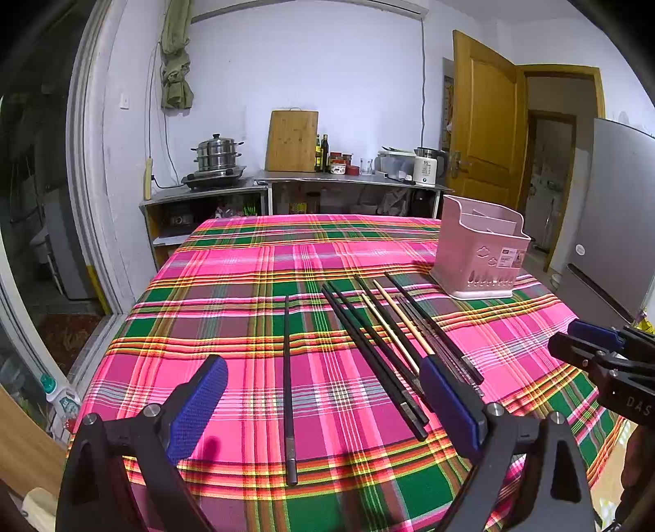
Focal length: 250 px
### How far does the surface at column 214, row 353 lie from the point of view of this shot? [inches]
10 in

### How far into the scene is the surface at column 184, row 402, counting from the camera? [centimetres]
7 cm

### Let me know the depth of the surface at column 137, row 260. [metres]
1.12 m

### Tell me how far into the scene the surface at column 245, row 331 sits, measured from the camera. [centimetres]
27 cm

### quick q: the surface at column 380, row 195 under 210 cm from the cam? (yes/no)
yes

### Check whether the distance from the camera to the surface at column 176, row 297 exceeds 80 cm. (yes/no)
no

